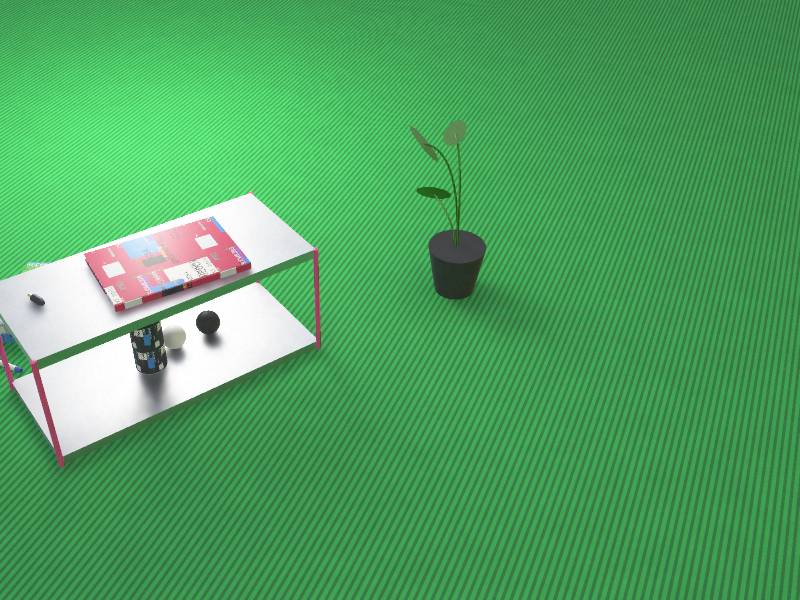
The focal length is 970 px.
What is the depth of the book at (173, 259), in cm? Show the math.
Actual size ~ 22.2 cm
Endpoints: (99, 282), (233, 241)
Size in pixels = sqrt((233 - 99)**2 + (282 - 241)**2) = 140 px
Depth = focal length * actual size / size in pixels = 970 * 22.2 / 140 = 153.8 cm
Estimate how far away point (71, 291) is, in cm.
148.9
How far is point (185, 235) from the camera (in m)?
1.592
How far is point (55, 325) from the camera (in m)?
1.425
